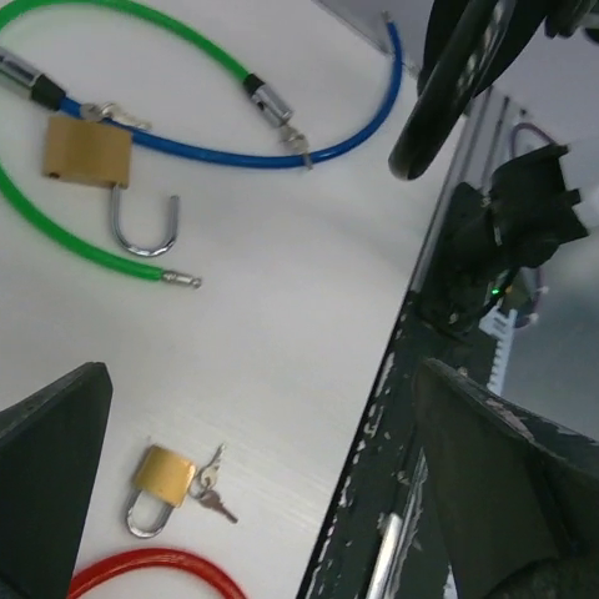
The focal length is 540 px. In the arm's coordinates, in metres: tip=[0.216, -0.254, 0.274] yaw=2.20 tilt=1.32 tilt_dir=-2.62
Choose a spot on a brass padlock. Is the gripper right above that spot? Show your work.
Brass padlock: at (162, 479)
Going straight down, the gripper lands at: (127, 472)
Gap right in the picture ≈ 0.023 m
Gap up in the picture ≈ -0.006 m
Picture right, in the arm's axes = (cos(yaw), sin(yaw)) = (cos(2.20), sin(2.20)) = (-0.589, 0.808)
Picture up, in the arm's axes = (-sin(yaw), cos(yaw)) = (-0.808, -0.589)
Move = gap right × picture right + gap up × picture up = 0.023 × (-0.589, 0.808) + (-0.006) × (-0.808, -0.589) = (-0.009, 0.022) m
New position = tip + move = (0.216, -0.254) + (-0.009, 0.022) = (0.207, -0.232) m
Distance to move = √((-0.009)² + 0.022²) = 0.024 m
Lined up (within 0.02 m)? 0.024 ≥ 0.02, so no
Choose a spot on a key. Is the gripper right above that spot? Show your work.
Key: at (211, 502)
Going straight down, the gripper lands at: (127, 472)
Gap right in the picture ≈ 0.062 m
Gap up in the picture ≈ -0.019 m
Picture right, in the arm's axes = (cos(yaw), sin(yaw)) = (cos(2.20), sin(2.20)) = (-0.589, 0.808)
Picture up, in the arm's axes = (-sin(yaw), cos(yaw)) = (-0.808, -0.589)
Move = gap right × picture right + gap up × picture up = 0.062 × (-0.589, 0.808) + (-0.019) × (-0.808, -0.589) = (-0.021, 0.061) m
New position = tip + move = (0.216, -0.254) + (-0.021, 0.061) = (0.195, -0.193) m
Distance to move = √((-0.021)² + 0.061²) = 0.065 m
Lined up (within 0.02 m)? 0.065 ≥ 0.02, so no
